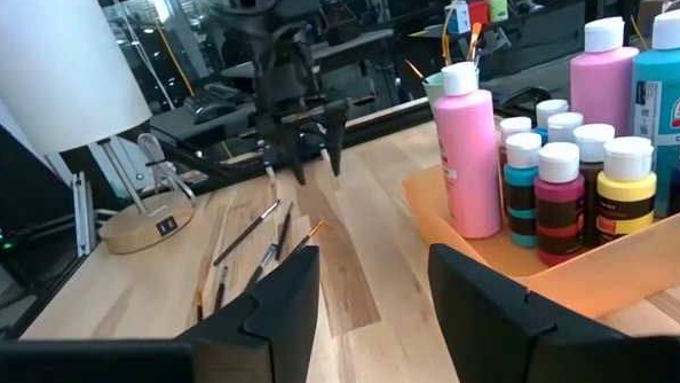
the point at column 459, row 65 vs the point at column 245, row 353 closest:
the point at column 245, row 353
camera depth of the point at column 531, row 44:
366.7 centimeters
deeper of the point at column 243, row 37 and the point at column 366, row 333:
the point at column 243, row 37
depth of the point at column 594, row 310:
24.5 centimeters
